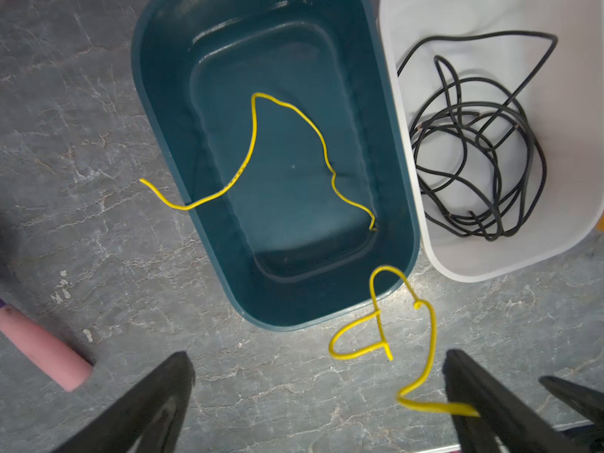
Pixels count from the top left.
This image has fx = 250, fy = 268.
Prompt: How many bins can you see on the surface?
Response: Two bins

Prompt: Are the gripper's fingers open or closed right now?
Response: The gripper is open.

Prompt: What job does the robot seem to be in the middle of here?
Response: It seems to be sorting wires or cords into bins by colour.

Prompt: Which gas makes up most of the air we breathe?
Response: Nitrogen

Prompt: depth check: the spot at pixel (143,299) vs the white bin near (588,157), which is farther
Response: The spot at pixel (143,299)

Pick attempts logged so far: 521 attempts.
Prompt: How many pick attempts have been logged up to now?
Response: So far, 521 attempts have been logged.

